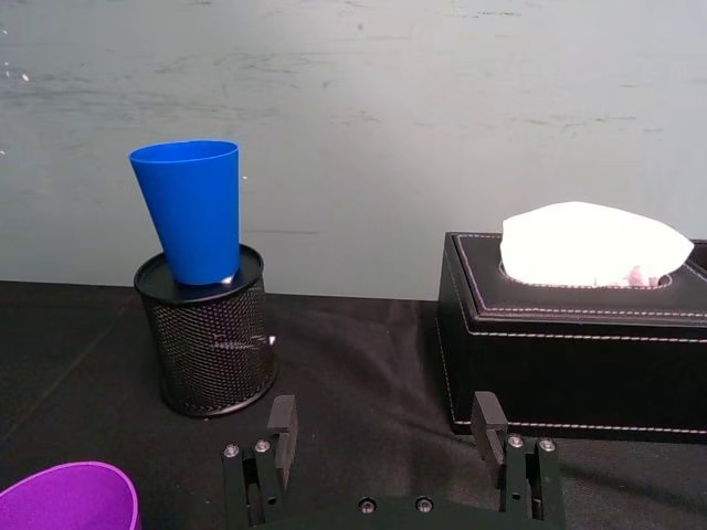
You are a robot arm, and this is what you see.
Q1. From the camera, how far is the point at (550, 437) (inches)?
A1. about 11.4 in

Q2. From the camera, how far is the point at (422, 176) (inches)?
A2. about 25.2 in

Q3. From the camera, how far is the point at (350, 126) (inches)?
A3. about 24.3 in

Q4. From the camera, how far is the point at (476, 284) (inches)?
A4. about 11.1 in

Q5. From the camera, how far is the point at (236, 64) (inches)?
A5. about 23.5 in

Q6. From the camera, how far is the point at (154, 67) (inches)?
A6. about 24.0 in

